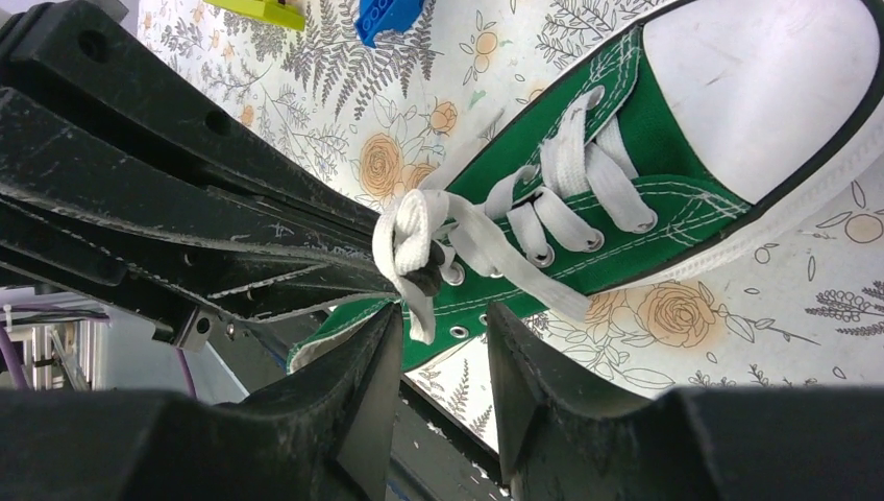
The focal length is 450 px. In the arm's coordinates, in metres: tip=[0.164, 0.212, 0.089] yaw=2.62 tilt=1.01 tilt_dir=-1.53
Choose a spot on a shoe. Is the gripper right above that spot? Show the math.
Shoe: pixel (704, 130)
Spot straight below the gripper: (443, 311)
Offset right in the picture: about 0.067 m
Offset up in the picture: about 0.056 m
Picture right, in the arm's axes = (cos(yaw), sin(yaw)) = (cos(2.62), sin(2.62)) = (-0.867, 0.498)
Picture up, in the arm's axes = (-sin(yaw), cos(yaw)) = (-0.498, -0.867)
Move = offset right * picture right + offset up * picture up = 0.067 * (-0.867, 0.498) + 0.056 * (-0.498, -0.867) = (-0.086, -0.015) m
Goal = tip + move = (0.164, 0.212) + (-0.086, -0.015) = (0.078, 0.197) m
Length of the move = sqrt((-0.086)^2 + (-0.015)^2) = 0.087 m
Lined up (within 0.02 m)? 0.087 >= 0.02, so no
